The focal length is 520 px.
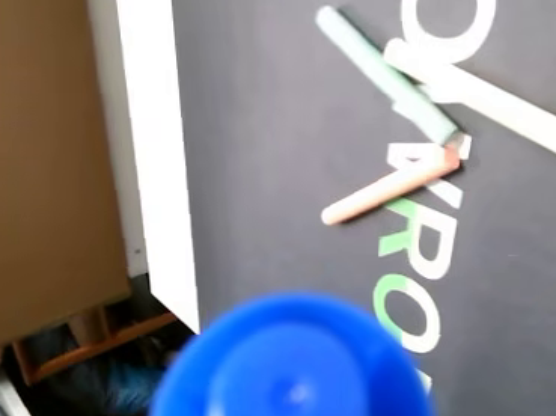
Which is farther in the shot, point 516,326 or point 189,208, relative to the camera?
point 189,208

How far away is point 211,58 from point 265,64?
5.0 centimetres

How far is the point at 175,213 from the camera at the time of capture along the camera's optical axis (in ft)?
1.325

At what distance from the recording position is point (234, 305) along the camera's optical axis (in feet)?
1.218

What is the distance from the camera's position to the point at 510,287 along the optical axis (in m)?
0.194

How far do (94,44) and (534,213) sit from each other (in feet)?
1.385

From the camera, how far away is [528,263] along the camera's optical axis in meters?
0.186

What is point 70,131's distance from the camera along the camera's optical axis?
496 mm

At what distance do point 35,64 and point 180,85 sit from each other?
0.184 meters

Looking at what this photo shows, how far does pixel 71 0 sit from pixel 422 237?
383 mm

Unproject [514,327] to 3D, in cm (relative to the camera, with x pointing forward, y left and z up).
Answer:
(19.8, -9.3, -4.7)

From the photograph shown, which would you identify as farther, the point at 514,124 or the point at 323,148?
the point at 323,148

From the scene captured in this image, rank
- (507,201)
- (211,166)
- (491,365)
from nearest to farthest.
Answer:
(507,201)
(491,365)
(211,166)

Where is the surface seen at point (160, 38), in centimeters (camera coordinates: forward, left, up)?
(34.9, 7.5, 10.9)

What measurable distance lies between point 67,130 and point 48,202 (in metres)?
0.069

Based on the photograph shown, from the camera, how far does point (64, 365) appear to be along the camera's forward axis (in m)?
1.632

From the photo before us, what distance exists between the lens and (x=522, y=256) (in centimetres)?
18.7

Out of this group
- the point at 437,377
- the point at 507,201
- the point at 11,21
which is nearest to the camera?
the point at 507,201

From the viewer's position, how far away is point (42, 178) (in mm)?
496

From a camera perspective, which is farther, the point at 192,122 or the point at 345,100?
the point at 192,122

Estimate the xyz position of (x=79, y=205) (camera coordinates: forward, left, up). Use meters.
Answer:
(0.526, 0.191, 0.002)

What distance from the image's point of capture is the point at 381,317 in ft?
0.840

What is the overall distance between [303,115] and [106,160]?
32.0cm
